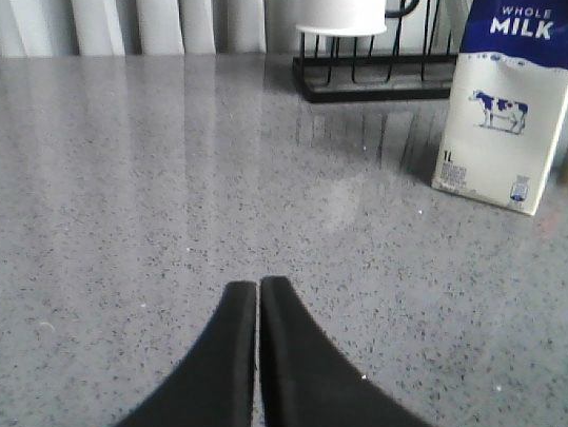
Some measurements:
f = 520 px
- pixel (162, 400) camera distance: 0.071 m
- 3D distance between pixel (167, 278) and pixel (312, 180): 0.158 m
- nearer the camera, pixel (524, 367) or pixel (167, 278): pixel (524, 367)
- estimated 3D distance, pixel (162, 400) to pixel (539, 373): 0.248 m
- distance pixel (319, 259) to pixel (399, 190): 0.115 m
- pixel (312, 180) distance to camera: 0.424 m
